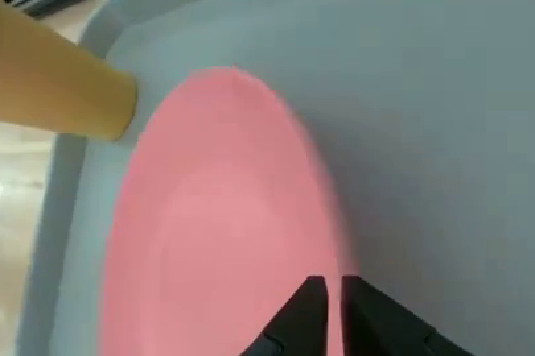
What is the depth gap between the gripper fingertips and the yellow-orange cup, along the approach direction only? Use a full sentence.
=> In the gripper's forward direction, the gap from the tips to the yellow-orange cup measures 18.3 cm.
right of the claw: the yellow-orange cup? Answer yes or no.
=> No.
Tell me whether the yellow-orange cup is above or below the gripper axis in the wrist view, and how far. Use a full sentence.
=> In tool coordinates, the vertical delta from the gripper's pointing axis to the yellow-orange cup is 4.8 cm up.
